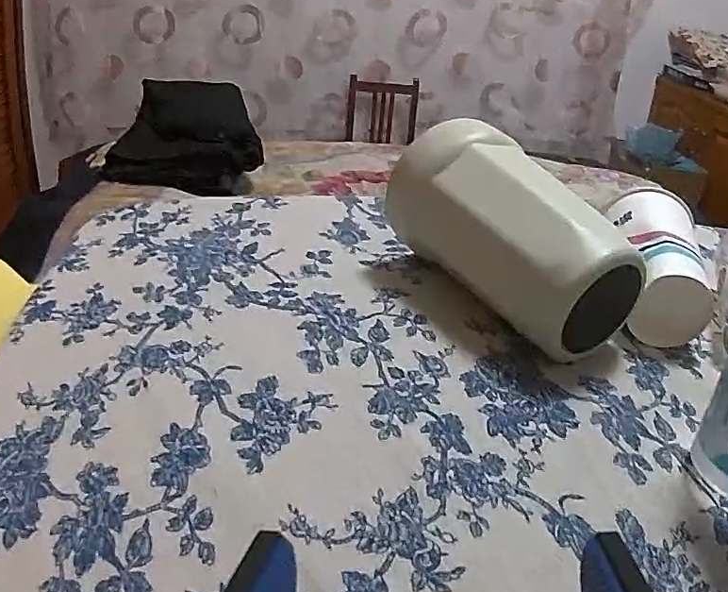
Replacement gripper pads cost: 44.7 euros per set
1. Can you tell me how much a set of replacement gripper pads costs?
44.7 euros
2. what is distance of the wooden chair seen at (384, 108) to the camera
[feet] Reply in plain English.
The estimated depth of the wooden chair seen at (384, 108) from the camera is 6.8 feet.
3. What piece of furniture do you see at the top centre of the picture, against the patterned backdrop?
A wooden chair
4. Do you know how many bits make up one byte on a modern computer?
Eight bits
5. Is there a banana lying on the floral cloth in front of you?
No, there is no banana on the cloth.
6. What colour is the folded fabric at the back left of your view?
Black
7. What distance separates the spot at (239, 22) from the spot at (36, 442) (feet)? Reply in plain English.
Straight-line distance, the spot at (239, 22) to the spot at (36, 442): 6.4 feet.
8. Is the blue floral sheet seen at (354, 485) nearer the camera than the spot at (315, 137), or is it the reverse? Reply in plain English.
In the comparison between the blue floral sheet seen at (354, 485) and the spot at (315, 137), the closer to the camera is the blue floral sheet seen at (354, 485).
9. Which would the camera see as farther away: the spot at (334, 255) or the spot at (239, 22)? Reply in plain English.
Comparing the spot at (334, 255) with the spot at (239, 22), the object at greater depth is the spot at (239, 22).
